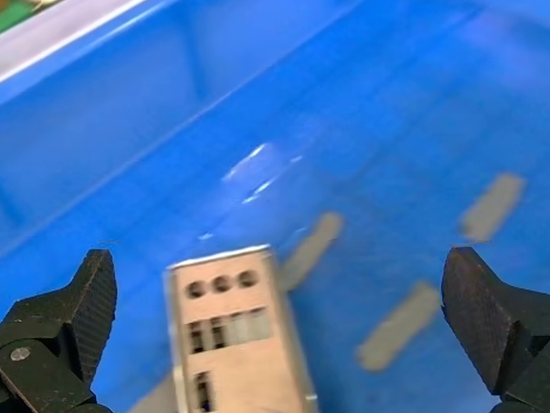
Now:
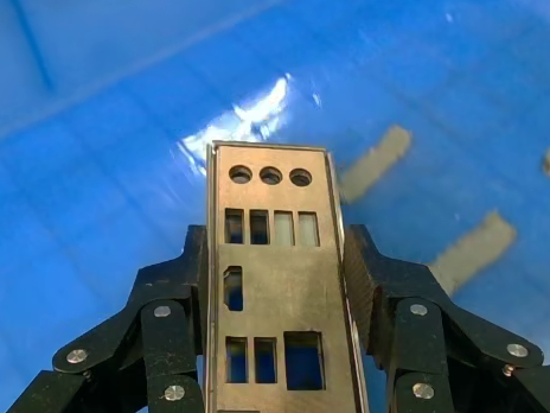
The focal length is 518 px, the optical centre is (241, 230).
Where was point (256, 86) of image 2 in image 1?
[199, 191]
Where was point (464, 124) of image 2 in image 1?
[388, 200]
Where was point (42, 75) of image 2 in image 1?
[4, 216]
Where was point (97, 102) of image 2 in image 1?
[58, 228]
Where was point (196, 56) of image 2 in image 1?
[143, 171]
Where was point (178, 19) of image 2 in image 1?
[122, 144]
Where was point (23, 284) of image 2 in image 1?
hidden
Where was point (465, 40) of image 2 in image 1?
[383, 120]
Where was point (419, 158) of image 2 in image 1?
[350, 239]
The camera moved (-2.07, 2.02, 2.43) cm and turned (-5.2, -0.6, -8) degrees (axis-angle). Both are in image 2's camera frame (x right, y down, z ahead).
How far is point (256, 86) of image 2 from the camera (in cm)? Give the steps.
Same point in image 1: (199, 191)
Lens distortion: small
With the camera's turn undone = (199, 191) rotated by (5.2, 0.6, 8) degrees = (213, 138)
Shift in y = 138 − 86 = 52 px
Pixels from centre = 138 − 230 = -92 px
Depth = (focal length × move down − pixels from centre × move ahead) / shift = (518 × 2.02 − (-92) × 2.43) / 52 = (1046.36 − (-223.56)) / 52 = 1269.92 / 52 = 24.4 cm
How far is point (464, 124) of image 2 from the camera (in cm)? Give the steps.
Same point in image 1: (388, 200)
Lens distortion: small
With the camera's turn undone = (388, 200) rotated by (5.2, 0.6, 8) degrees = (401, 174)
Shift in x = 401 − 464 = -63 px
Pixels from centre = 401 − 241 = 160 px
Depth = (focal length × move right − pixels from centre × move ahead) / shift = (518 × (-2.07) − 160 × 2.43) / (-63) = (-1072.26 − 388.8) / (-63) = -1461.06 / (-63) = 23.2 cm
